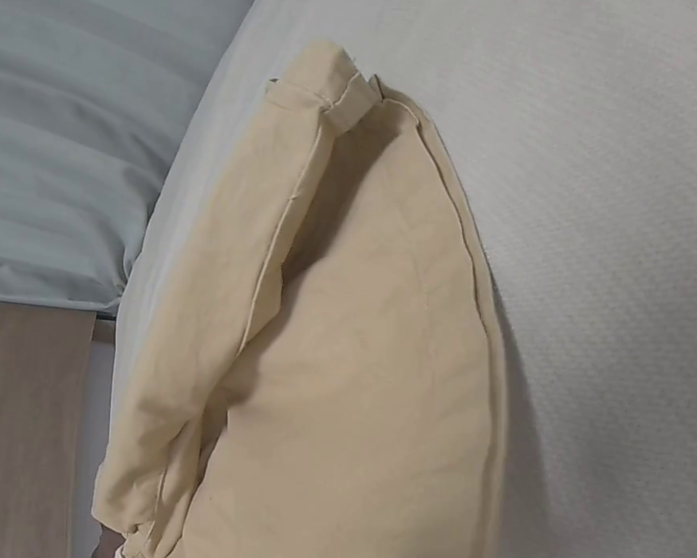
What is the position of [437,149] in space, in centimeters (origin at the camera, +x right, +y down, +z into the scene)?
(3.3, -5.0, 15.9)

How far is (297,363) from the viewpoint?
187 millimetres

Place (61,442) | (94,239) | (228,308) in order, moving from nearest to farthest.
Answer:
(228,308)
(61,442)
(94,239)

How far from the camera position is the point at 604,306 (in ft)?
0.294

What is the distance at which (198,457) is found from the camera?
0.812 feet

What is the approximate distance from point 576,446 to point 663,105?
9.0 centimetres

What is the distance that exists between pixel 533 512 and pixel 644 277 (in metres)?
0.063

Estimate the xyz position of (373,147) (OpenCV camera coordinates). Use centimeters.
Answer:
(1.0, -5.6, 18.0)

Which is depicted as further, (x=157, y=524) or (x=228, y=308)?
(x=157, y=524)

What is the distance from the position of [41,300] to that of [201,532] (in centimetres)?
133.5

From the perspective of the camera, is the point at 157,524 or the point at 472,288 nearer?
the point at 472,288

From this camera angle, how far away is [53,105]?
0.982 metres

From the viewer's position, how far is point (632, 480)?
69 mm

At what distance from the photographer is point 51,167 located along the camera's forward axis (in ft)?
3.420

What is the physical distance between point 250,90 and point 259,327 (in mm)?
416

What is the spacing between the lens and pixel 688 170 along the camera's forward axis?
81mm

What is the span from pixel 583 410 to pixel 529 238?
0.051 metres

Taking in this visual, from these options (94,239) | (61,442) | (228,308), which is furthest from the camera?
(94,239)

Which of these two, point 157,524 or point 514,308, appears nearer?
point 514,308

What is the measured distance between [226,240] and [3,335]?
135.4 centimetres

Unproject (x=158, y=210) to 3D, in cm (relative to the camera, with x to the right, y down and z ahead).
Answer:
(-48.8, -19.4, 106.5)

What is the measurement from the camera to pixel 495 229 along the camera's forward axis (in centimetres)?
12.5

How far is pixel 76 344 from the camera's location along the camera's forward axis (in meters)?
1.177
